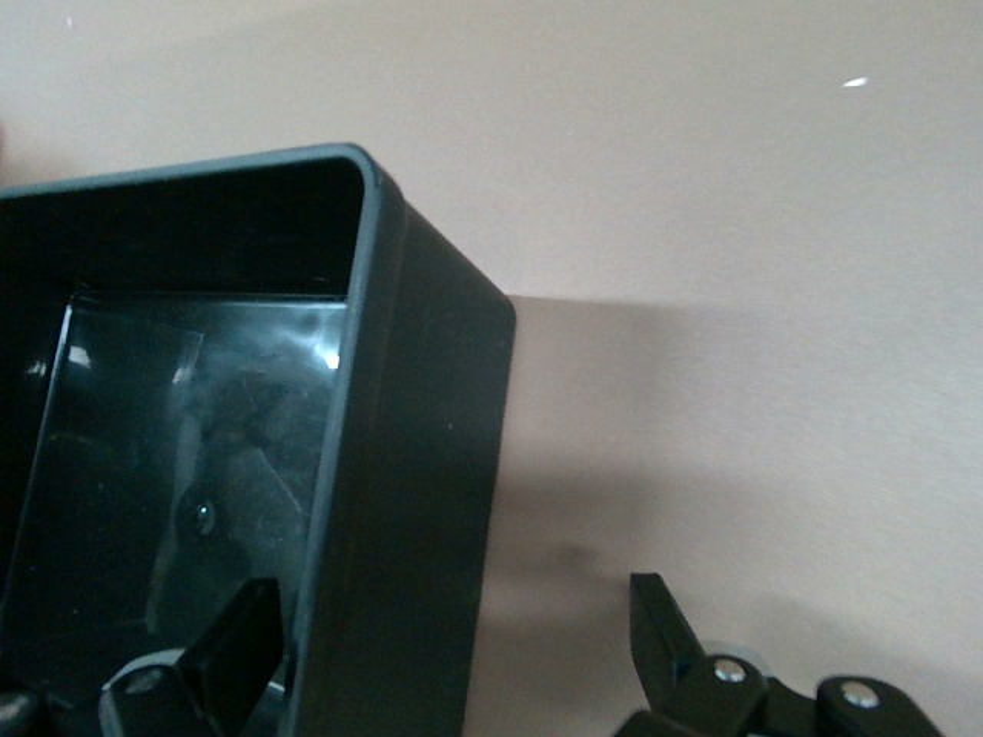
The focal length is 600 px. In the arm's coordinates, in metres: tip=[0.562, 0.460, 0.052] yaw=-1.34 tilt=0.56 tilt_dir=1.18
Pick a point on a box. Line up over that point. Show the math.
Box: pixel (409, 508)
Going straight down, the gripper lands at: (456, 587)
Offset right in the picture ~ -0.004 m
Offset up in the picture ~ 0.022 m
Picture right, in the arm's axes = (cos(yaw), sin(yaw)) = (cos(-1.34), sin(-1.34)) = (0.229, -0.973)
Picture up, in the arm's axes = (-sin(yaw), cos(yaw)) = (0.973, 0.229)
Move = offset right * picture right + offset up * picture up = -0.004 * (0.229, -0.973) + 0.022 * (0.973, 0.229) = (0.020, 0.009) m
New position = tip + move = (0.562, 0.460) + (0.020, 0.009) = (0.582, 0.469) m
Length of the move = sqrt(0.020**2 + 0.009**2) = 0.022 m
Lined up before the move (within 0.02 m)? 0.022 >= 0.02, so no
